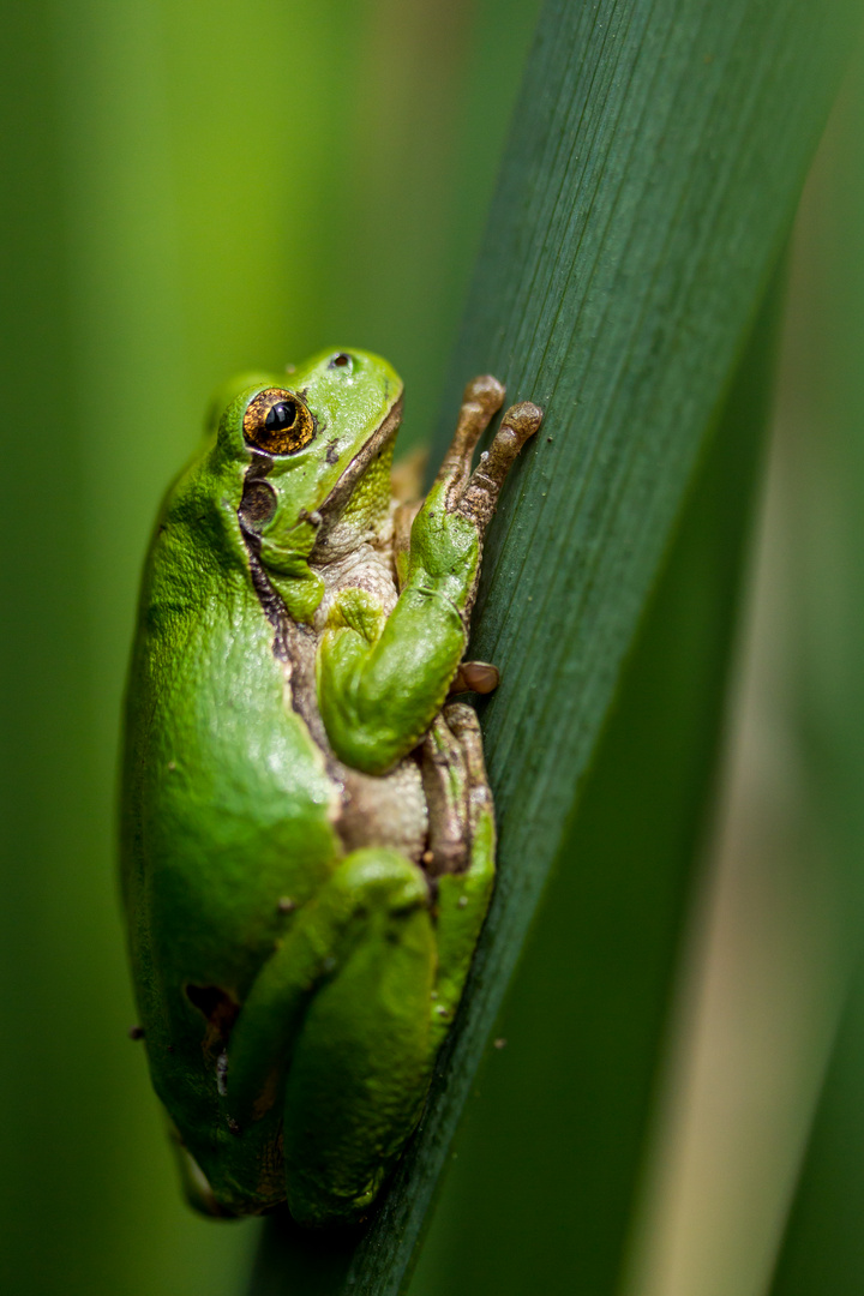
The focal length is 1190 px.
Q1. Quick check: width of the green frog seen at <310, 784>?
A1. 0.6 inches

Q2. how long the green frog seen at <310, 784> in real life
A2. 1.5 inches

